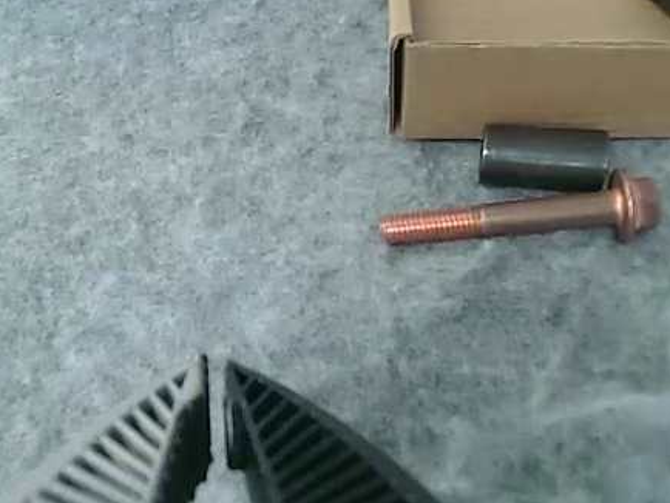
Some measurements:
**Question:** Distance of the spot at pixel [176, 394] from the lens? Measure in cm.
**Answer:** About 11.4 centimetres from the camera.

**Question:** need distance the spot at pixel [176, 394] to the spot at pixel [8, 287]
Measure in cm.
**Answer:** It comes to 12.4 centimetres.

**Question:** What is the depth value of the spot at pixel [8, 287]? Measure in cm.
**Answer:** 21.1 centimetres from the camera.

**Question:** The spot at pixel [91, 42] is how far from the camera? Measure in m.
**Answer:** Estimated at 0.253 metres.

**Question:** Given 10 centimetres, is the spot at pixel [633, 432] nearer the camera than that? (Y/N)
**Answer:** N

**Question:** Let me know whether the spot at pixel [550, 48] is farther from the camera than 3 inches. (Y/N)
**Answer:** Y

